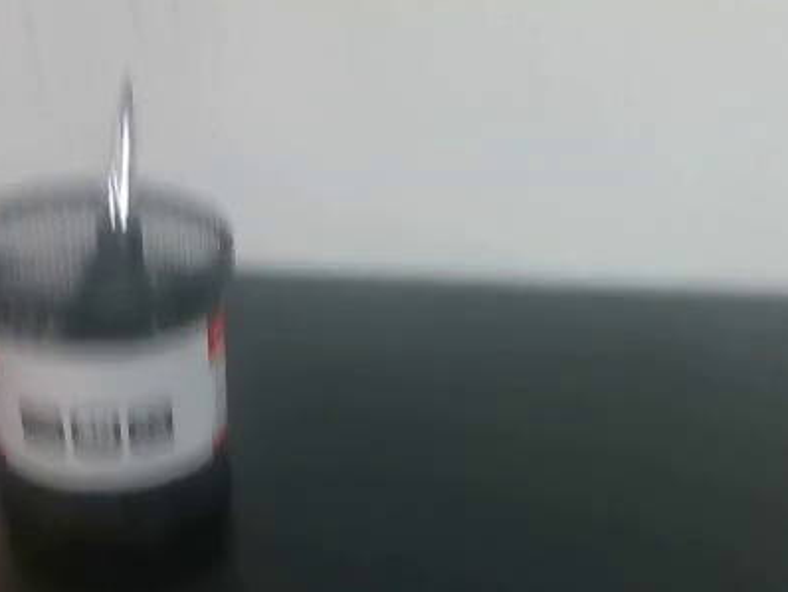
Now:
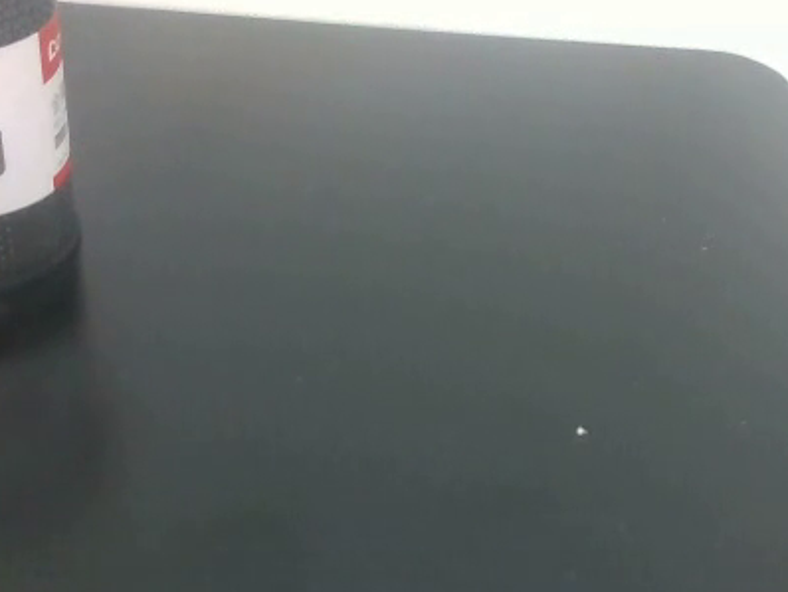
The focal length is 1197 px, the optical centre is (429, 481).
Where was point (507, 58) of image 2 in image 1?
[615, 304]
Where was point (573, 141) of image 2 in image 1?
[678, 383]
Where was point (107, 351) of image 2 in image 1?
[254, 586]
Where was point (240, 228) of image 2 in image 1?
[372, 469]
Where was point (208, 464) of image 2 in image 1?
out of view
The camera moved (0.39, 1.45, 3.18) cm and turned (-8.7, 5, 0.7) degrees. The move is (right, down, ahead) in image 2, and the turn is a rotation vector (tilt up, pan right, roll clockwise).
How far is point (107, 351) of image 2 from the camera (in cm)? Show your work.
Match in image 1: (254, 586)
Lens distortion: small
With the camera's turn undone = (254, 586) rotated by (8.7, -5, -0.7) degrees = (146, 407)
Parallax in y = 407 - 351 = 56 px
Pixels from centre = 407 - 481 = -74 px
Depth = (focal length * move down - pixels from centre * move ahead) / parallax = (1197 * 1.45 - (-74) * 3.18) / 56 = (1735.65 - (-235.32)) / 56 = 1970.97 / 56 = 35.2 cm
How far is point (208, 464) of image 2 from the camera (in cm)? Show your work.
Match in image 1: out of view, so can't triangulate
Estimated depth ~ 32.9 cm
